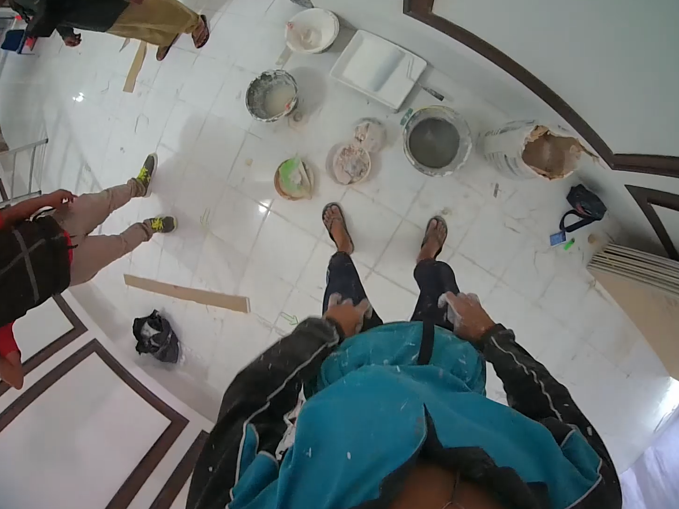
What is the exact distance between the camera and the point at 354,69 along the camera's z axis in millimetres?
1105

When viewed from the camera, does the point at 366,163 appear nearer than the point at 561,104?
No

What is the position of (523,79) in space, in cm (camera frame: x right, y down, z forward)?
(60.0, -57.9, 67.5)

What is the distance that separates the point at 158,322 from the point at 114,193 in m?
0.90

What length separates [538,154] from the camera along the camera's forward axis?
0.72 metres

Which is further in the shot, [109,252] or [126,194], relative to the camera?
[126,194]

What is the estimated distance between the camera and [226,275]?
5.081ft

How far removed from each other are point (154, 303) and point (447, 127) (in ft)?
6.75

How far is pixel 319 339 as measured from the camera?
51.1 cm

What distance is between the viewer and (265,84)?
109.5 centimetres

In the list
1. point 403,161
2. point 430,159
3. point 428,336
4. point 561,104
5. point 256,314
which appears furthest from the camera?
point 256,314

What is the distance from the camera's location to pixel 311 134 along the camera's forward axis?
1269mm

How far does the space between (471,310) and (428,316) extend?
105mm

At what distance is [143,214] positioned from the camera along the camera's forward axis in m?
1.51

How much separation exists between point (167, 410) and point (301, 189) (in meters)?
1.53

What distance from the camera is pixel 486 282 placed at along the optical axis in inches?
51.62

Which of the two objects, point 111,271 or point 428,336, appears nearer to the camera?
point 428,336

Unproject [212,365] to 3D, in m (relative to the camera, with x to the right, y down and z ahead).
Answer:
(-0.871, 0.754, 1.729)

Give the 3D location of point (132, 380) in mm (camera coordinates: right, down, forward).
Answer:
(-1330, 800, 1356)

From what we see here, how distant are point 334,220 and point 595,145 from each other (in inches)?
45.87

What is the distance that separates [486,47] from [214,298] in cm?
178.4

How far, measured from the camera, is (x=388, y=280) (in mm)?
1400

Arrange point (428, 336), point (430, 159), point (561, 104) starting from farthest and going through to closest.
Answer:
point (430, 159) > point (561, 104) > point (428, 336)
